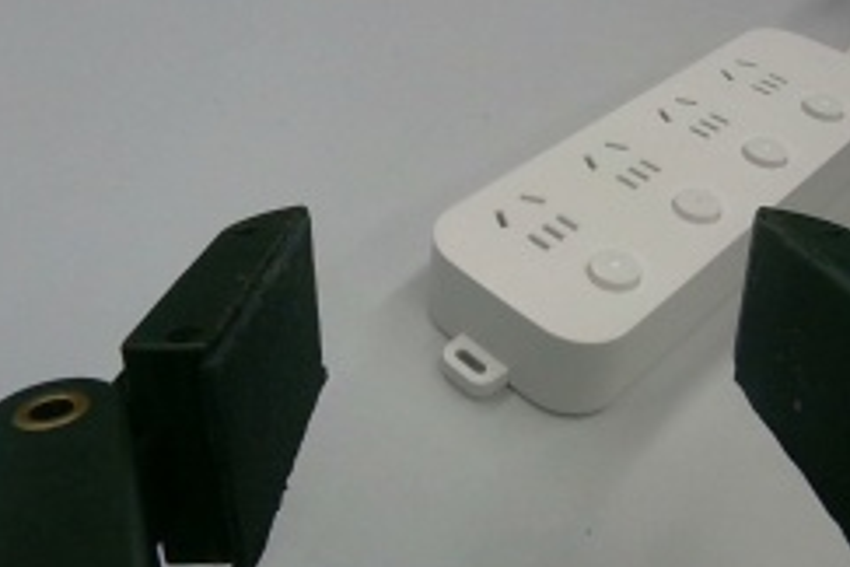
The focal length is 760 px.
Tell me the width of the power strip in the real world. Roughly is fine. Tell me briefly.
The breadth of the power strip is about 7 cm.
